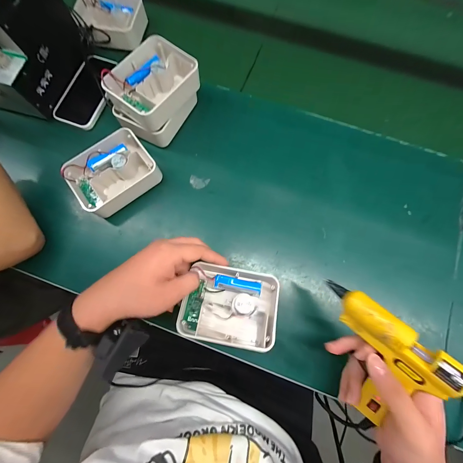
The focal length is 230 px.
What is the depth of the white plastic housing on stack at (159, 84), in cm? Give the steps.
Edges: (122, 112), (184, 51)
Actual size ≈ 14.0 cm
Apparent size = √((184 - 122)² + (112 - 51)²) = 87 px
Depth = focal length × actual size / apparent size = 230 × 14.0 / 87 = 37.0 cm
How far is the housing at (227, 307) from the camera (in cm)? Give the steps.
Edges: (180, 304), (276, 322)
Actual size ≈ 13.7 cm
Apparent size = √((276 - 180)² + (322 - 304)²) = 98 px
Depth = focal length × actual size / apparent size = 230 × 13.7 / 98 = 32.2 cm
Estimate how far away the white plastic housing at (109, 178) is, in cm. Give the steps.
Edges: (75, 197), (147, 151)
Actual size ≈ 14.0 cm
Apparent size = √((147 - 75)² + (197 - 151)²) = 85 px
Depth = focal length × actual size / apparent size = 230 × 14.0 / 85 = 37.9 cm
